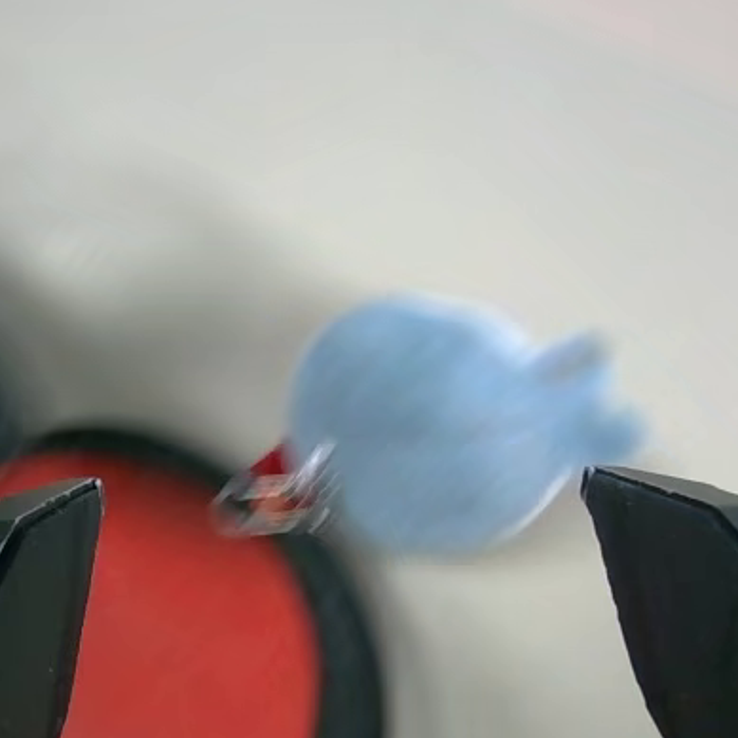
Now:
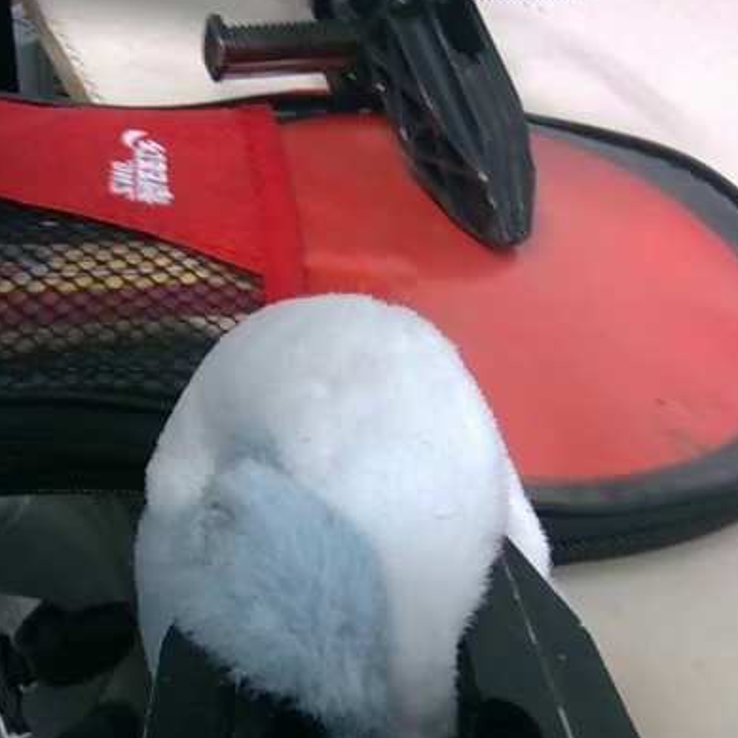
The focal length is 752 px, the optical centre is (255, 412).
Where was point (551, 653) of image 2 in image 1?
on the gripper
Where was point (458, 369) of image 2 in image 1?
moved
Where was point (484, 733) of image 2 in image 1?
on the gripper
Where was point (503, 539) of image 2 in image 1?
on the gripper
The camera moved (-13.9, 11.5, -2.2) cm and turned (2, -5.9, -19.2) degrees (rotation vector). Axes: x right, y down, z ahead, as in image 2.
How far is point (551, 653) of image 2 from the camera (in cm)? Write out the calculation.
In image 1: it moves with the camera, so can't triangulate
Depth ≈ 6.5 cm
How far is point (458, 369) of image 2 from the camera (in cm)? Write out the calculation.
In image 1: it moved, so can't triangulate
Depth ≈ 8.0 cm
